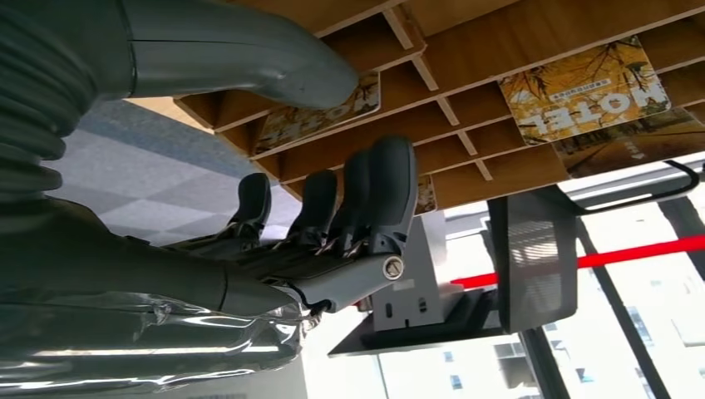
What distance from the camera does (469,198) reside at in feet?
0.810

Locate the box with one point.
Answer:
(465, 50)
